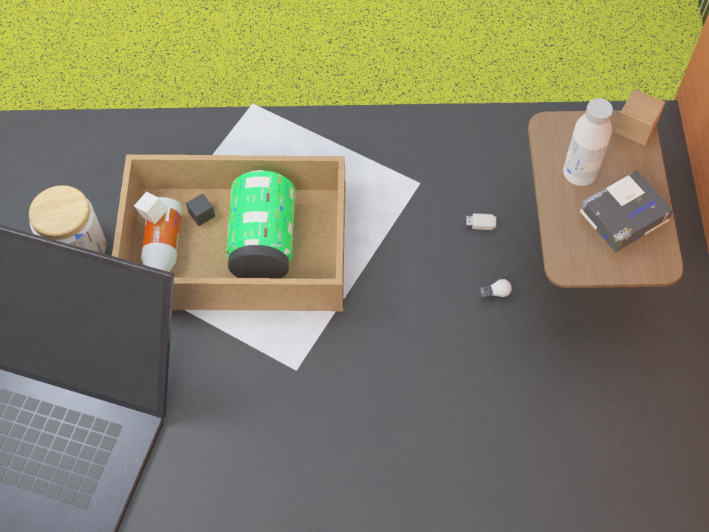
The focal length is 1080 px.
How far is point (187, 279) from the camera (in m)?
1.39
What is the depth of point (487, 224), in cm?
150.2
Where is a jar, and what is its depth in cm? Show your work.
Location: (66, 218)
Opposite edges: (31, 204), (98, 223)
Size in the image = √((98 − 31)² + (223 − 204)²) = 70 px
True size ≈ 8.8 cm
Depth = focal length × true size / size in the image = 1080 × 8.8 / 70 = 135.8 cm
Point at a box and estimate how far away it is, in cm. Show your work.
Location: (626, 210)
Opposite edges: (595, 228), (657, 192)
Size in the image = √((657 − 595)² + (228 − 192)²) = 72 px
True size ≈ 9.1 cm
Depth = focal length × true size / size in the image = 1080 × 9.1 / 72 = 136.5 cm
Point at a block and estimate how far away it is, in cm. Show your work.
Location: (200, 210)
Opposite edges: (193, 198), (207, 221)
Size in the image = √((207 − 193)² + (221 − 198)²) = 27 px
True size ≈ 3.7 cm
Depth = focal length × true size / size in the image = 1080 × 3.7 / 27 = 148.0 cm
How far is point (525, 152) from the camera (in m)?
1.58
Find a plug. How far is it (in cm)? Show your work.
Location: (481, 222)
Opposite edges: (466, 221), (495, 221)
Size in the image = 495 − 466 = 29 px
True size ≈ 4.1 cm
Depth = focal length × true size / size in the image = 1080 × 4.1 / 29 = 152.7 cm
